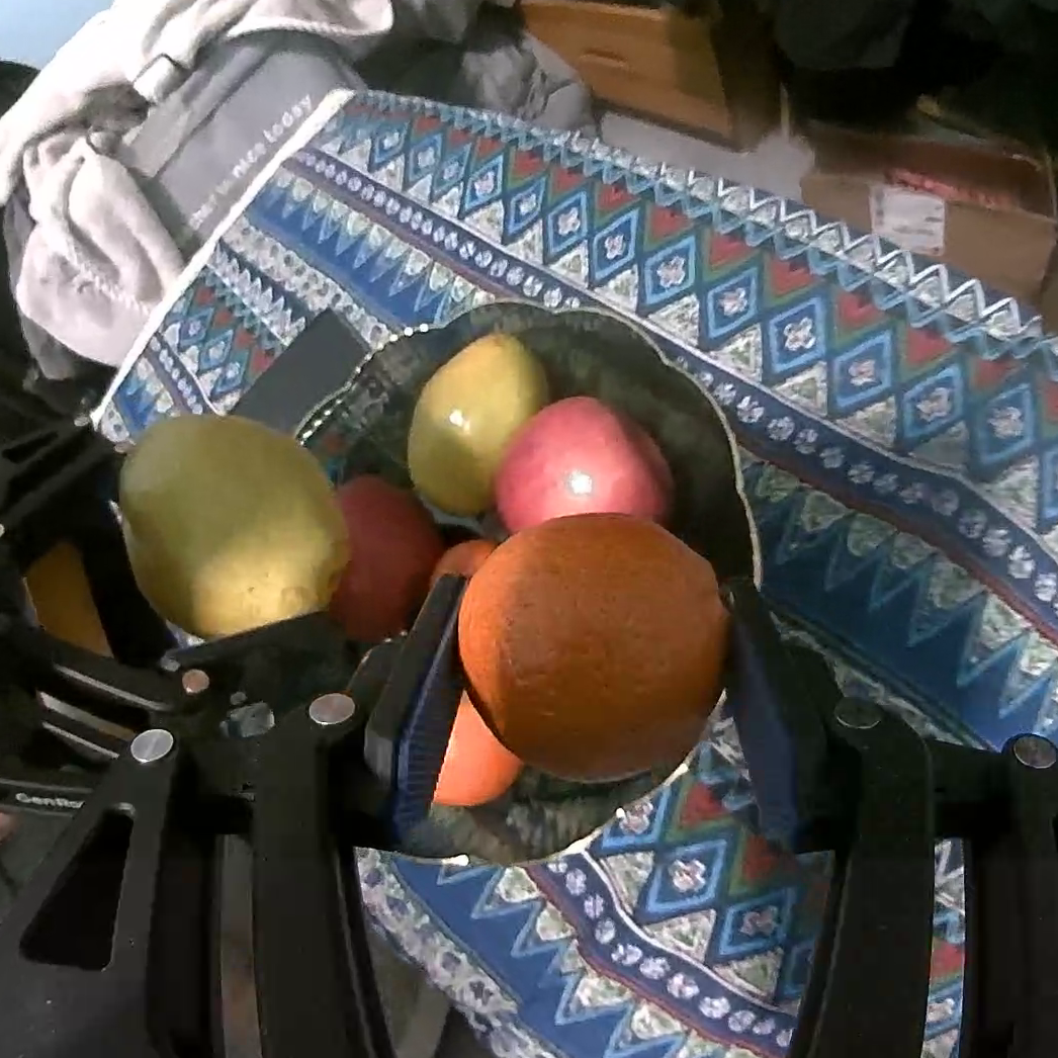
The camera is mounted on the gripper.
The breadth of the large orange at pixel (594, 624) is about 42 mm.
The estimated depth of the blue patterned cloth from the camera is 193 mm.
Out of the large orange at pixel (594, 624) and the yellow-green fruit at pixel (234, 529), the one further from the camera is the yellow-green fruit.
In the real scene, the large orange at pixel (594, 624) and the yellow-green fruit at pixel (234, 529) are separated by 112 mm, point to point.
